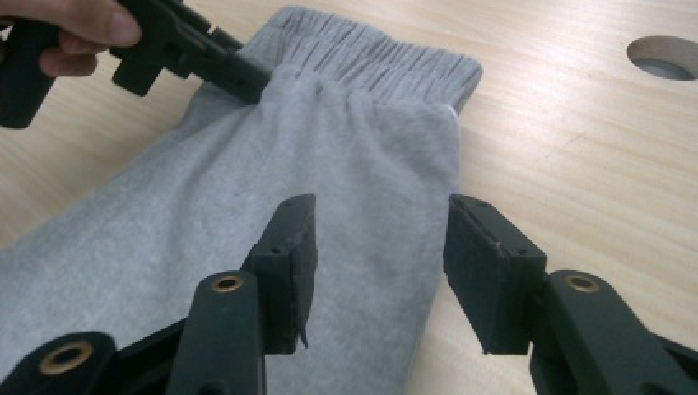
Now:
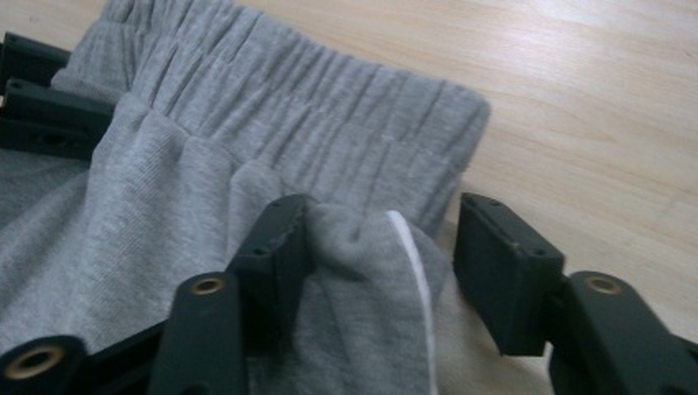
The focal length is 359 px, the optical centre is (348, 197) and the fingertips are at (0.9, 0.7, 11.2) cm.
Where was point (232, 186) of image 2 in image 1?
[348, 103]
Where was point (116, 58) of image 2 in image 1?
[273, 46]
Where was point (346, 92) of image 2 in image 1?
[409, 59]
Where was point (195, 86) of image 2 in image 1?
[330, 58]
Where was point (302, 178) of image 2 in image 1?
[382, 96]
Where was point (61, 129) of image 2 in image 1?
[245, 77]
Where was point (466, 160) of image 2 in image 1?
[471, 90]
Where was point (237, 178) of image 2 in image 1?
[350, 99]
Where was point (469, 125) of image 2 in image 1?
[474, 74]
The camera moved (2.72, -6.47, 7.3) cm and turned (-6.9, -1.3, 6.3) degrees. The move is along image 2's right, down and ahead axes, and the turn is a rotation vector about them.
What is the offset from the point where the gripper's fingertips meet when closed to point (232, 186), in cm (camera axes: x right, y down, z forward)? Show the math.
In image 1: (348, 103)
Lens distortion: small
With the camera's turn undone = (348, 103) rotated by (6.9, 1.3, -6.3) degrees = (343, 55)
Shift in y = 55 − 186 = -131 px
Pixels from centre = 55 − 197 = -142 px
Depth = (focal length × move down − pixels from centre × move ahead) / shift = (359 × (-6.47) − (-142) × 7.3) / (-131) = (-2322.73 − (-1036.6)) / (-131) = -1286.13 / (-131) = 9.8 cm
Right of the camera = (x − centre x) × depth / focal length = (232 − 348) × 9.8 / 359 = -3.2 cm
Down from the camera = (y − centre y) × depth / focal length = (186 − 197) × 9.8 / 359 = -0.3 cm
From the fingertips = (right, down, depth) − fingertips = (-3.2, -0.3, 9.8) − (0.9, 0.7, 11.2) = (-4.1, -1.0, -1.4) cm
Between the fingers? maybe
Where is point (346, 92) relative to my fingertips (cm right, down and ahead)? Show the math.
In image 1: (409, 59)
Lens distortion: small
With the camera's turn undone = (409, 59) rotated by (6.9, 1.3, -6.3) degrees = (402, -1)
Shift in y = -1 − 92 = -93 px
Pixels from centre = -1 − 197 = -198 px
Depth = (focal length × move down − pixels from centre × move ahead) / shift = (359 × (-6.47) − (-198) × 7.3) / (-93) = (-2322.73 − (-1445.4)) / (-93) = -877.33 / (-93) = 9.4 cm
Right of the camera = (x − centre x) × depth / focal length = (346 − 348) × 9.4 / 359 = -0.1 cm
Down from the camera = (y − centre y) × depth / focal length = (92 − 197) × 9.4 / 359 = -2.7 cm
From the fingertips = (right, down, depth) − fingertips = (-0.1, -2.7, 9.4) − (0.9, 0.7, 11.2) = (-1.0, -3.4, -1.8) cm
Between the fingers? no
